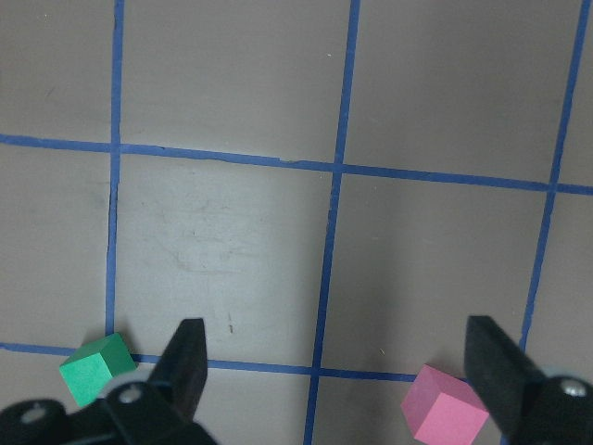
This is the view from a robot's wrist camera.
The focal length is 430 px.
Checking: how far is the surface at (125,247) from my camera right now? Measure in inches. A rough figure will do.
19
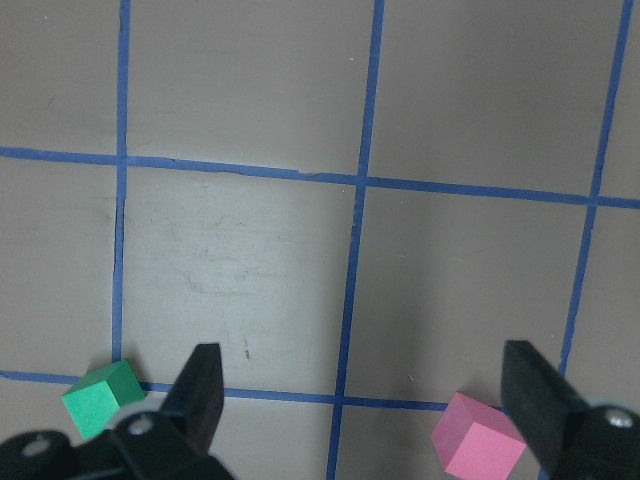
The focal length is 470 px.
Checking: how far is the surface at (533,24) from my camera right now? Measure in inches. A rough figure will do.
18
